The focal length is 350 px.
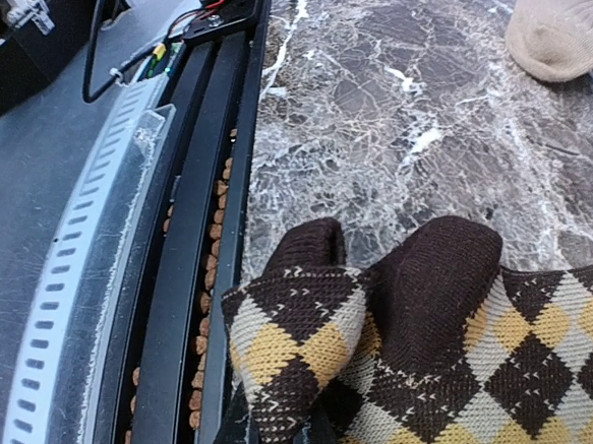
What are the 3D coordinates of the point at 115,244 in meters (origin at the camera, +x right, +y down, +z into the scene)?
(-0.089, 0.011, 0.155)

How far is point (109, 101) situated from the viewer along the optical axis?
0.843 feet

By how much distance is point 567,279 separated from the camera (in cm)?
9.0

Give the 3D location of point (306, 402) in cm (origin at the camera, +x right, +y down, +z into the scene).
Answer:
(0.3, 4.0, 7.0)

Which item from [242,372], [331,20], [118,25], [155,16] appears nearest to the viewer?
[242,372]

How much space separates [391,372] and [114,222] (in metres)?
0.15

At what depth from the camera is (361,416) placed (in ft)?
0.29

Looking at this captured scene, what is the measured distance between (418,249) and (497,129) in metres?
0.09

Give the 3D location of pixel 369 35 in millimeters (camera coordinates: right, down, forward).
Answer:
(50, -124, 206)

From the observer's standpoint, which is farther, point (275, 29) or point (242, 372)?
point (275, 29)

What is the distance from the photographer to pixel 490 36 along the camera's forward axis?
6.94 inches

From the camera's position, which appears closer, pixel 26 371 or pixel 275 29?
pixel 26 371

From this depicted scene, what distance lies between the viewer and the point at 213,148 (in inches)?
7.07

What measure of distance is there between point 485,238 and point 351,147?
8.1cm

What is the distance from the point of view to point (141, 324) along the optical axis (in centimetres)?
13.6

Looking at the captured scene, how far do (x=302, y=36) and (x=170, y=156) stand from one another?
13.1 cm

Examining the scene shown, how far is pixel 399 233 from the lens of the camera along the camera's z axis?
0.407ft

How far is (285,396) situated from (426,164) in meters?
0.11

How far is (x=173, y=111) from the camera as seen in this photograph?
21.2 cm

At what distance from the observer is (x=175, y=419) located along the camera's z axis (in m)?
0.11

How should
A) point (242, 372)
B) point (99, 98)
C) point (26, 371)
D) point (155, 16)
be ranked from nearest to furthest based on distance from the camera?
point (242, 372) → point (26, 371) → point (99, 98) → point (155, 16)

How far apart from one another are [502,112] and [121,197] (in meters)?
0.20

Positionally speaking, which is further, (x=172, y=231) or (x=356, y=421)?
(x=172, y=231)
